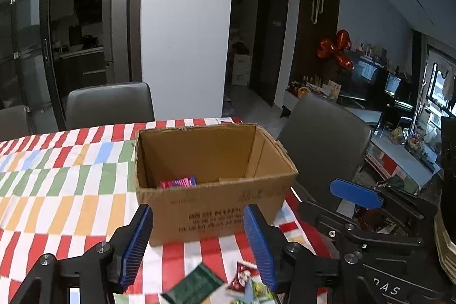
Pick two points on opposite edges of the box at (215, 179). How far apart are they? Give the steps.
Real span: about 19.4 cm
Edges: (210, 125), (222, 235)
Span in pixels = sqrt((222 - 210)^2 + (235 - 125)^2) = 111 px
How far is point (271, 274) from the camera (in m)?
0.071
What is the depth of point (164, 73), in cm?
128.5
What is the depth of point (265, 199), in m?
0.288
